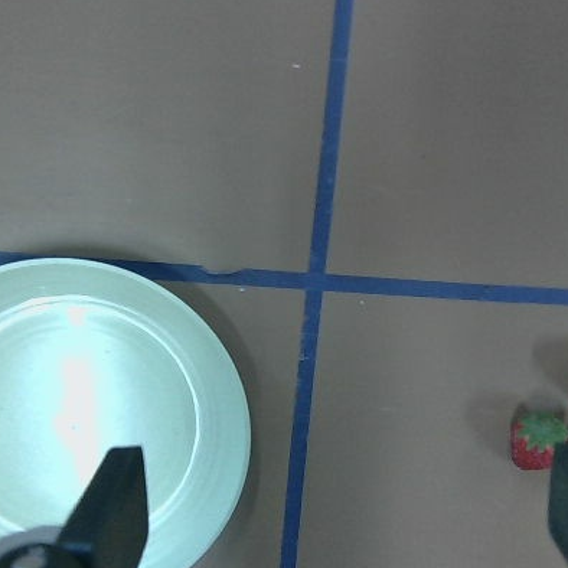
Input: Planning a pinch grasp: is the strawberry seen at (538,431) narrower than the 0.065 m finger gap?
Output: Yes
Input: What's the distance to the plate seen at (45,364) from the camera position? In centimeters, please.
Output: I'd estimate 36.7 cm.
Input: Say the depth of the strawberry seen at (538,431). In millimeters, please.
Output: Its depth is about 383 mm.
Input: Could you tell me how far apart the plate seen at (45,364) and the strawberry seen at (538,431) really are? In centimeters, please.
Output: They're about 27.7 cm apart.
